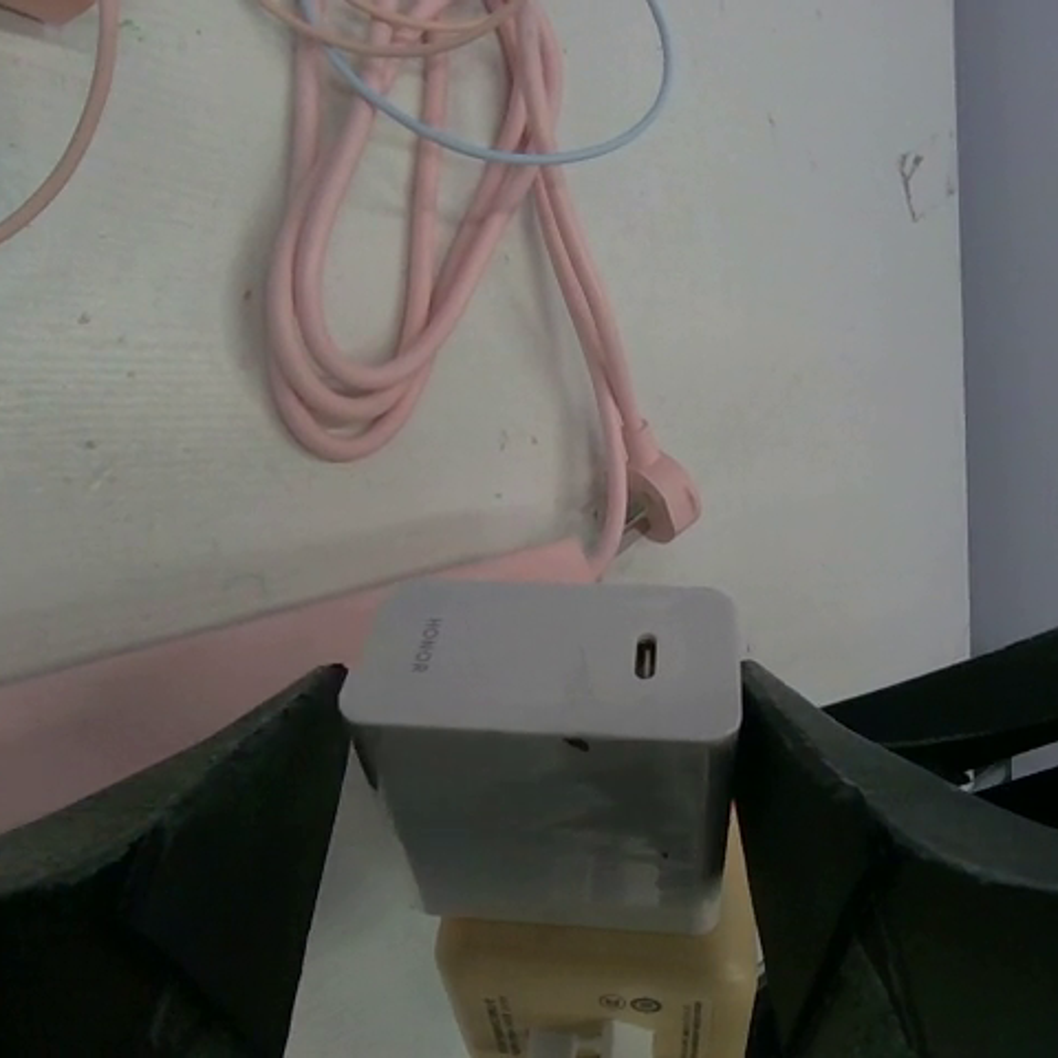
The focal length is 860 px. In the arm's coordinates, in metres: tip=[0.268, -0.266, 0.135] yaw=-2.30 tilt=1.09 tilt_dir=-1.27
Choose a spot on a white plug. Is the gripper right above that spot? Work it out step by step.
White plug: pixel (538, 728)
Where the gripper would land: (298, 640)
Offset right in the image: about -0.024 m (as if seen from straight overhead; perspective puts the point's pixel right of the landing spot)
Offset up in the image: about -0.001 m
Image right, in the arm's axes = (cos(yaw), sin(yaw)) = (cos(-2.30), sin(-2.30)) = (-0.666, -0.746)
Image up, in the arm's axes = (-sin(yaw), cos(yaw)) = (0.746, -0.666)
Move = offset right * image right + offset up * image up = -0.024 * (-0.666, -0.746) + (-0.001) * (0.746, -0.666) = (0.015, 0.019) m
New position = tip + move = (0.268, -0.266) + (0.015, 0.019) = (0.283, -0.247) m
Distance to move = sqrt(0.015^2 + 0.019^2) = 0.024 m
Lined up (within 0.02 m)? 0.024 >= 0.02, so no
